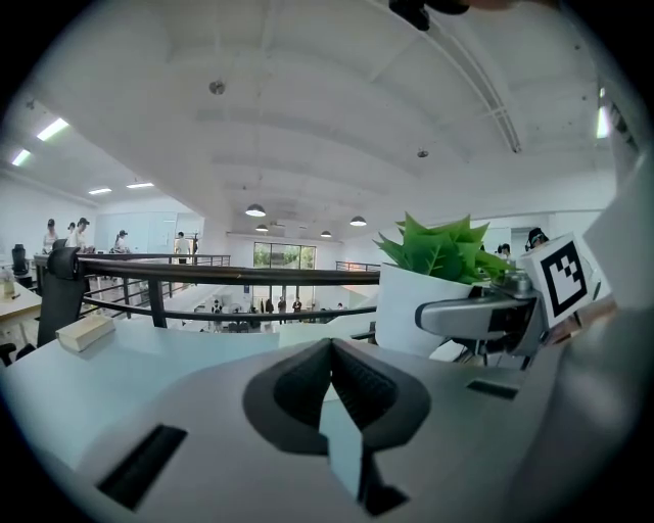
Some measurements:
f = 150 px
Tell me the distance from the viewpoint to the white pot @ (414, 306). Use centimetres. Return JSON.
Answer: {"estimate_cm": 13.0}
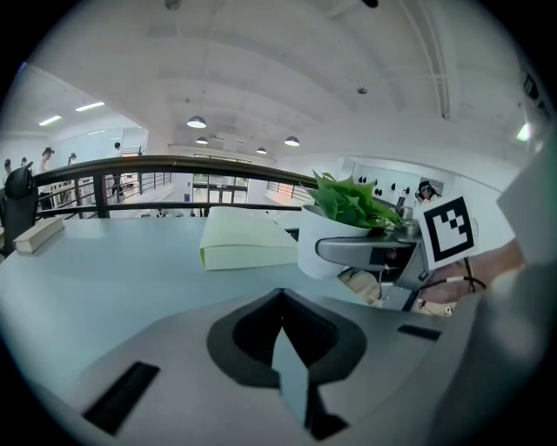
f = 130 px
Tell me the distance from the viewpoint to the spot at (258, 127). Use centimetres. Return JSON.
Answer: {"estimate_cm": 504.5}
